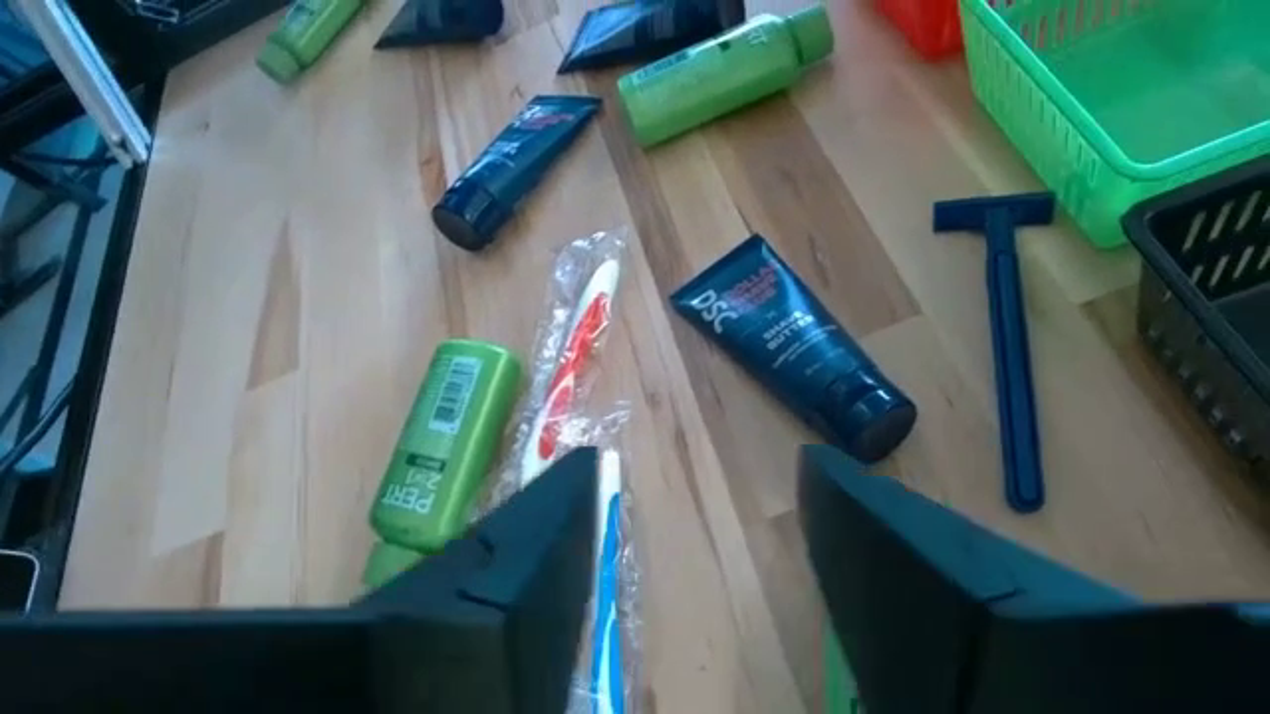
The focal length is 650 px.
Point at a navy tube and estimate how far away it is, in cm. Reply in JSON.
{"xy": [796, 342], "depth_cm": 21.2}
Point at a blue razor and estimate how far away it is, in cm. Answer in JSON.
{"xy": [1009, 340], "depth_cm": 20.3}
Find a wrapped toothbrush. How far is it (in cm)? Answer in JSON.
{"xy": [562, 377], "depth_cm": 25.0}
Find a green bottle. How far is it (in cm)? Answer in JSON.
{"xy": [441, 441], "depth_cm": 23.7}
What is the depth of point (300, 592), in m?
0.25
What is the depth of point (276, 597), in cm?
25.7
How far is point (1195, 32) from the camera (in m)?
0.24
